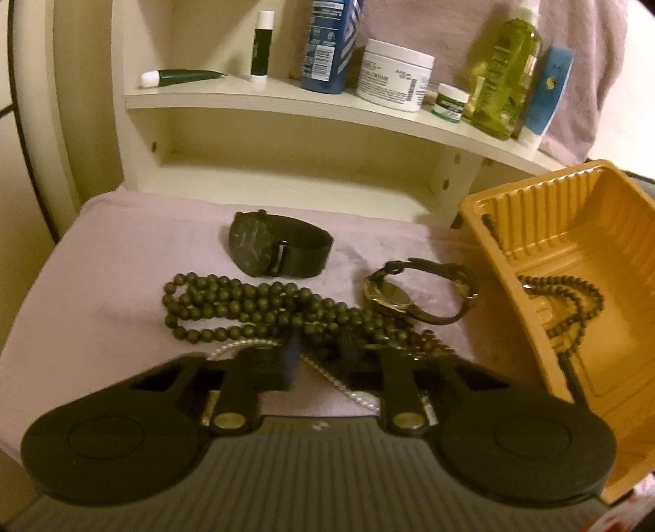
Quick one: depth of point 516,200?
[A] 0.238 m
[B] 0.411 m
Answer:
[A]
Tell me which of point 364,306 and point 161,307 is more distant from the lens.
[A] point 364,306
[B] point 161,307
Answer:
[A]
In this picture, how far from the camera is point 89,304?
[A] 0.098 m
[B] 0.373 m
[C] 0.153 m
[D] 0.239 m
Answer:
[C]
